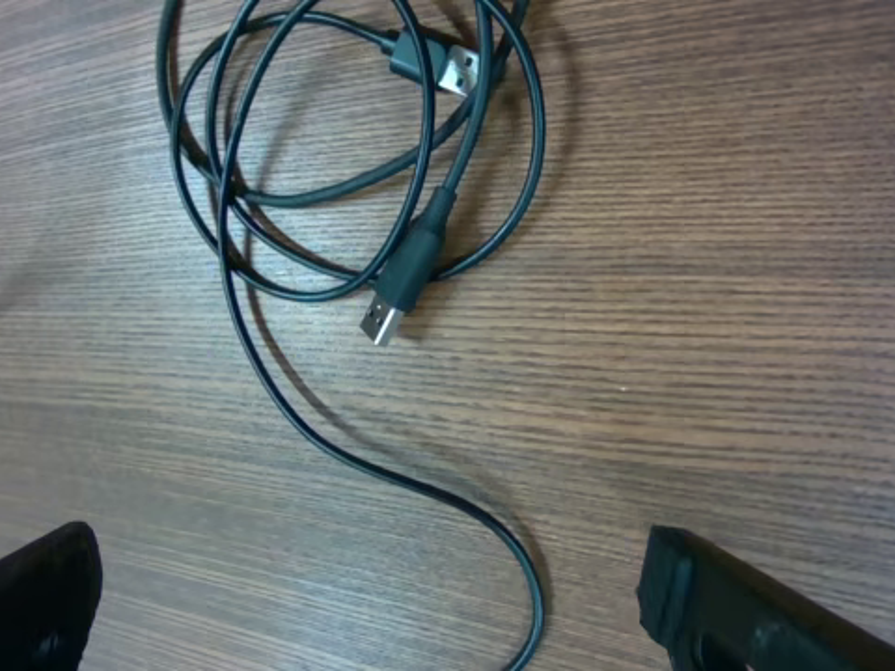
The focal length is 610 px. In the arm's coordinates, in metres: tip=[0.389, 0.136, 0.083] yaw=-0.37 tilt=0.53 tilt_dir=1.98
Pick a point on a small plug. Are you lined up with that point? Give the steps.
Small plug: at (409, 271)
Spot straight below the gripper: (499, 432)
Gap right in the image ≈ -0.024 m
Gap up in the image ≈ 0.048 m
Image right, in the arm's axes = (cos(yaw), sin(yaw)) = (cos(-0.37), sin(-0.37)) = (0.932, -0.362)
Image up, in the arm's axes = (-sin(yaw), cos(yaw)) = (0.362, 0.932)
Move = gap right × image right + gap up × image up = -0.024 × (0.932, -0.362) + 0.048 × (0.362, 0.932) = (-0.005, 0.053) m
New position = tip + move = (0.389, 0.136) + (-0.005, 0.053) = (0.384, 0.189) m
Length of the move = √((-0.005)² + 0.053²) = 0.053 m
Lined up (within 0.02 m)? 0.053 ≥ 0.02, so no
